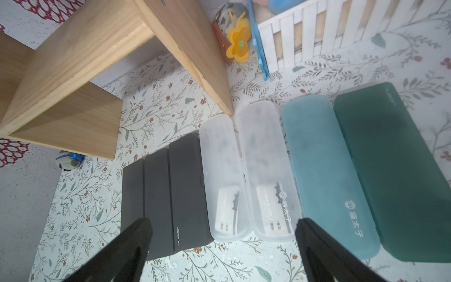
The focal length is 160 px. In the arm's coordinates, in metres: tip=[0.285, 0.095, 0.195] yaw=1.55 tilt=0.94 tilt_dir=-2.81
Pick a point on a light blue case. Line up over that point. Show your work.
Light blue case: at (334, 204)
Where the gripper would land: (273, 217)
Offset right in the picture: about 0.085 m
Offset up in the picture: about 0.018 m
Picture right, in the arm's axes = (cos(yaw), sin(yaw)) = (cos(1.55), sin(1.55)) = (0.021, 1.000)
Picture up, in the arm's axes = (-sin(yaw), cos(yaw)) = (-1.000, 0.021)
Move = offset right * picture right + offset up * picture up = 0.085 * (0.021, 1.000) + 0.018 * (-1.000, 0.021) = (-0.016, 0.085) m
Goal = tip + move = (0.285, 0.095) + (-0.016, 0.085) = (0.269, 0.180) m
Length of the move = sqrt((-0.016)^2 + 0.085^2) = 0.086 m
Lined up before moving (within 0.02 m)? 0.086 >= 0.02, so no
